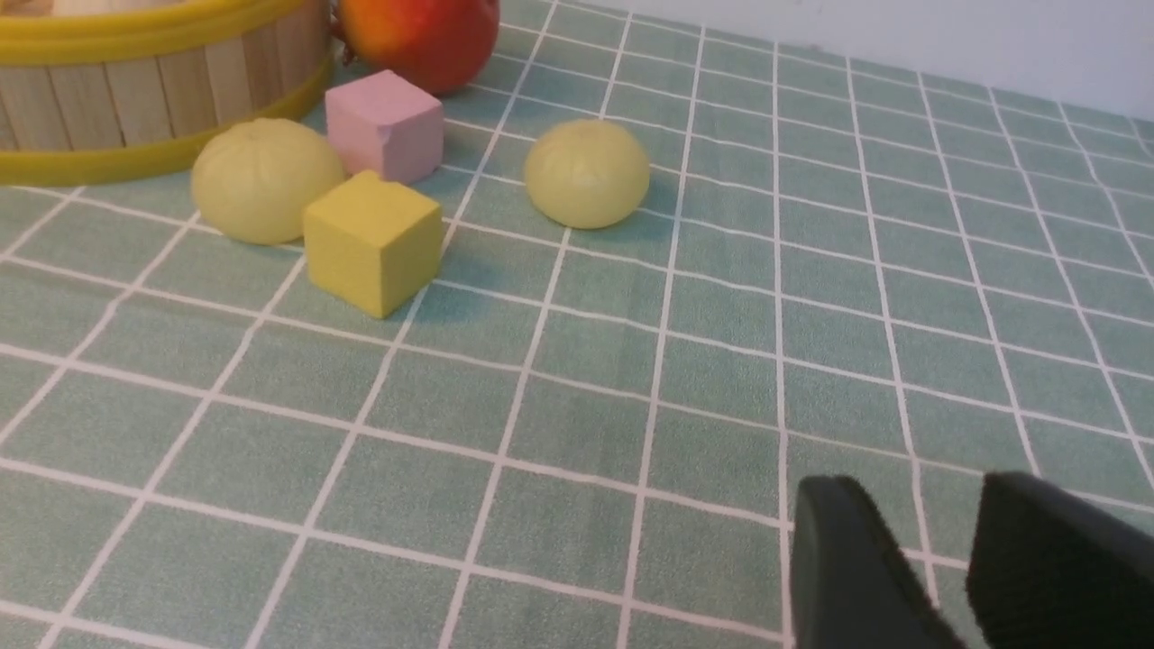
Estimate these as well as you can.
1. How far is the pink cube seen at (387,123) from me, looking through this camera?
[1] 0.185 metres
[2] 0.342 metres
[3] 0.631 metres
2
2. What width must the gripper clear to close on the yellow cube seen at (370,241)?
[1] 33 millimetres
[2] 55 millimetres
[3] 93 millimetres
2
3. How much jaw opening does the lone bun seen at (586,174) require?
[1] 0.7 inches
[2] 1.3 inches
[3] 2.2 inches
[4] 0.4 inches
3
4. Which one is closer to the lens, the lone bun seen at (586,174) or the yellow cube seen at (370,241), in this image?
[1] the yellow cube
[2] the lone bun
1
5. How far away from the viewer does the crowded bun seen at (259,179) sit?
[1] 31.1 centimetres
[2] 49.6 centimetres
1
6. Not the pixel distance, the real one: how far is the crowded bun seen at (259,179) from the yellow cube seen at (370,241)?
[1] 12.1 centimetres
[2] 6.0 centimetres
2
